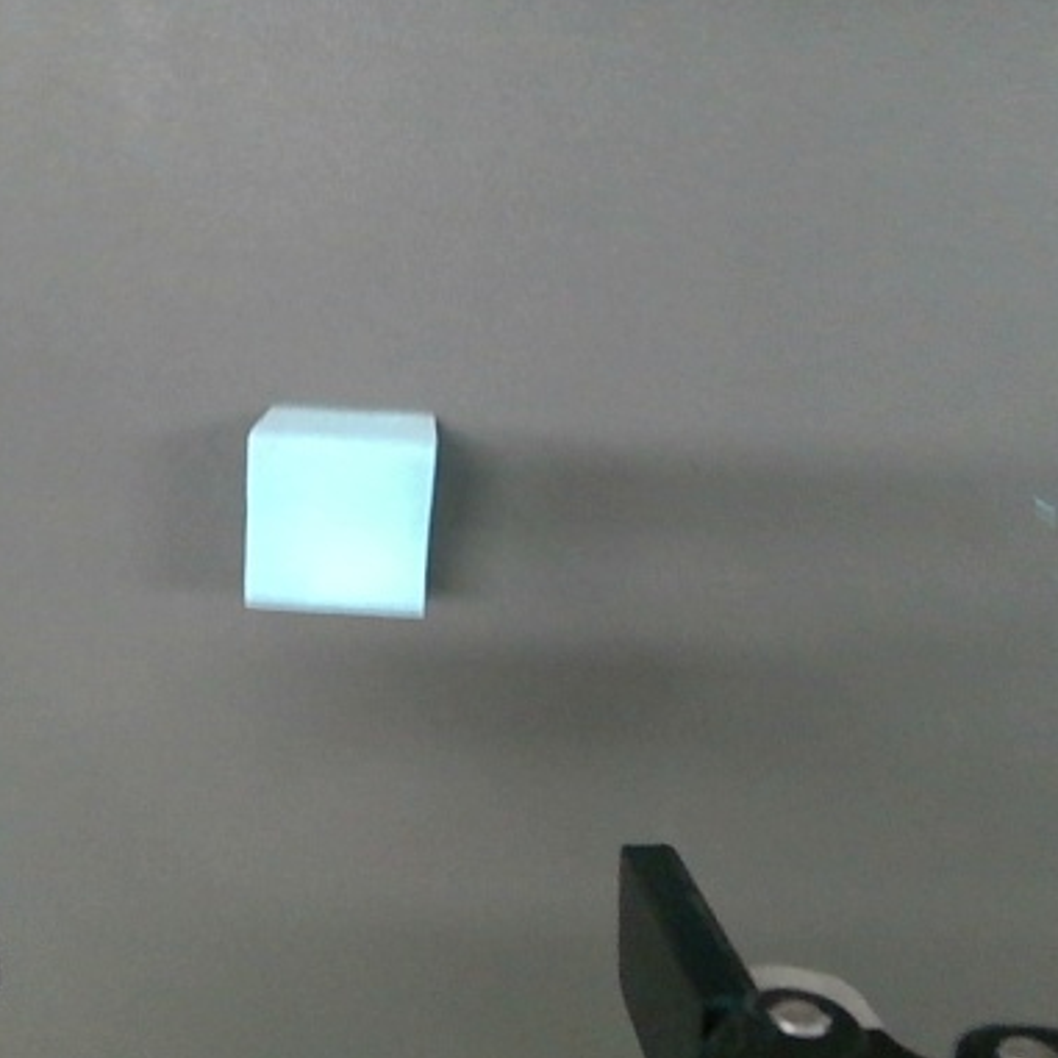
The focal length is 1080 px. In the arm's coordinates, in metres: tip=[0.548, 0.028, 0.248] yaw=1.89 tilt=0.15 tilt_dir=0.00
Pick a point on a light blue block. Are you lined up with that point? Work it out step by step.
Light blue block: pixel (342, 484)
Where the gripper would land: (372, 571)
Offset right in the image ≈ -0.009 m
Offset up in the image ≈ 0.028 m
Image right, in the arm's axes = (cos(yaw), sin(yaw)) = (cos(1.89), sin(1.89)) = (-0.314, 0.949)
Image up, in the arm's axes = (-sin(yaw), cos(yaw)) = (-0.949, -0.314)
Move = offset right · image right + offset up · image up = -0.009 · (-0.314, 0.949) + 0.028 · (-0.949, -0.314) = (-0.024, -0.017) m
Goal = tip + move = (0.548, 0.028) + (-0.024, -0.017) = (0.524, 0.011) m
Distance to move = √((-0.024)² + (-0.017)²) = 0.029 m
Lined up (within 0.02 m)? 0.029 ≥ 0.02, so no
